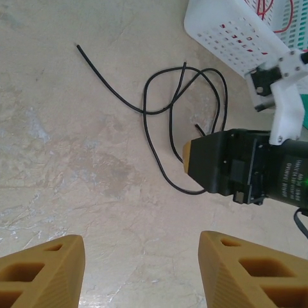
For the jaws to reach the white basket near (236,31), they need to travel 11.0 cm right, 7.1 cm up and 24.4 cm forward.
